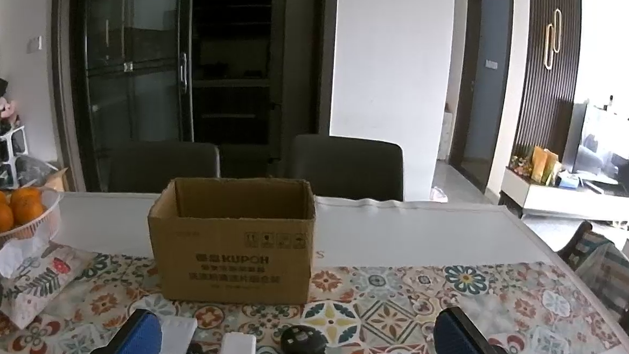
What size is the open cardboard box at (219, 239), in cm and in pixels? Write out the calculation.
Actual size ≈ 22.9 cm
Edge pixels: (149, 236), (313, 244)
Size in the image = √((313 - 149)² + (244 - 236)²) = 164 px
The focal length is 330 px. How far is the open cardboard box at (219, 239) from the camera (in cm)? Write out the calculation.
Depth = focal length · actual size / size in the image = 330 · 22.9 / 164 = 46.1 cm
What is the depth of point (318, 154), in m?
1.016
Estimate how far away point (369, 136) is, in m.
1.624
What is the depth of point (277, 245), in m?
0.442
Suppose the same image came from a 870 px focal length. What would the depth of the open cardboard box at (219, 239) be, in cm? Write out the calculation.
Depth = focal length · actual size / size in the image = 870 · 22.9 / 164 = 121.5 cm
